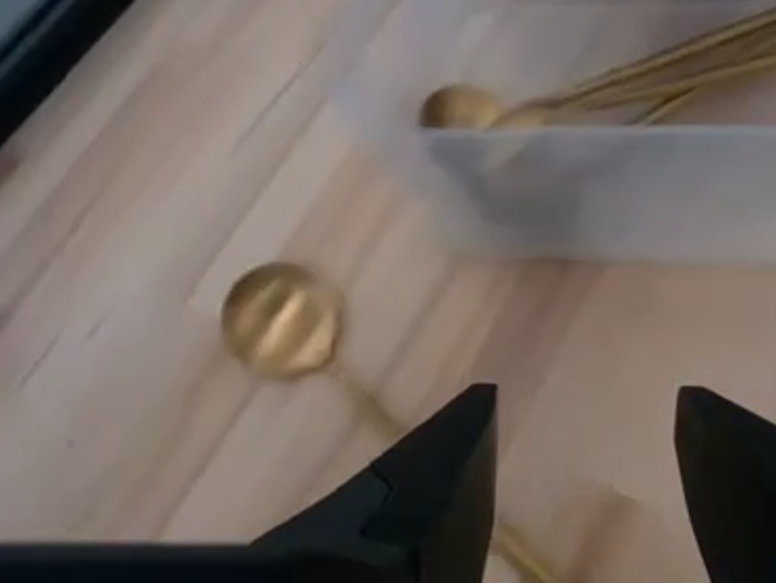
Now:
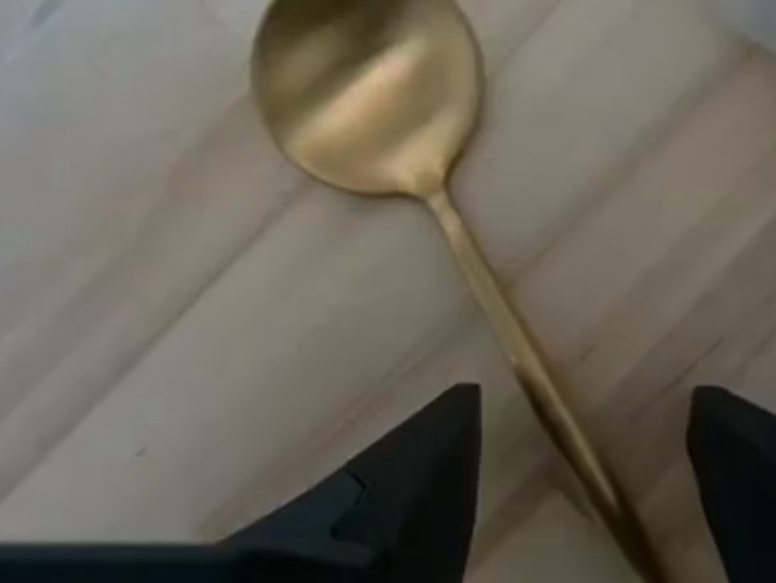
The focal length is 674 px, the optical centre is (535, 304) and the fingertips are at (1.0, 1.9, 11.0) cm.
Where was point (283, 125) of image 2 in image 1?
[246, 352]
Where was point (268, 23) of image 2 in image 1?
[226, 307]
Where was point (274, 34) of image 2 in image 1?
[231, 311]
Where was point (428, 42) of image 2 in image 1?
[303, 293]
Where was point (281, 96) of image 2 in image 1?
[240, 338]
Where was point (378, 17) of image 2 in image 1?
[280, 290]
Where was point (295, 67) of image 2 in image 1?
[245, 322]
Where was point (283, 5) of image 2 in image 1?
[234, 294]
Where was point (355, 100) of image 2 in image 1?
[277, 330]
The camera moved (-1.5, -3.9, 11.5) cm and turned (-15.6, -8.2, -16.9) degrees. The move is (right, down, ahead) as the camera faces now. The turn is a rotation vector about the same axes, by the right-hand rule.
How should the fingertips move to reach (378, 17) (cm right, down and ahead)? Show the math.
Match in image 1: (280, 290)
Lens distortion: small, but the parallax is too slight for a reliable depth
Depth ≈ 11.3 cm
Right of the camera = (x - centre x) · depth / focal length = (378 - 535) · 11.3 / 674 = -2.6 cm
Down from the camera = (y - centre y) · depth / focal length = (17 - 304) · 11.3 / 674 = -4.8 cm
Offset = (right, down, depth) - fingertips = (-2.6, -4.8, 11.3) - (1.0, 1.9, 11.0) = (-3.6, -6.7, 0.3) cm
If I closed now, would that point be between the fingertips? no
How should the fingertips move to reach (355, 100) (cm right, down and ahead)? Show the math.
Match in image 1: (277, 330)
Lens distortion: too large to triangulate
Depth ≈ 11.3 cm
Right of the camera = (x - centre x) · depth / focal length = (355 - 535) · 11.3 / 674 = -3.0 cm
Down from the camera = (y - centre y) · depth / focal length = (100 - 304) · 11.3 / 674 = -3.4 cm
Offset = (right, down, depth) - fingertips = (-3.0, -3.4, 11.3) - (1.0, 1.9, 11.0) = (-4.0, -5.3, 0.3) cm
If I closed now, would that point be between the fingertips? no
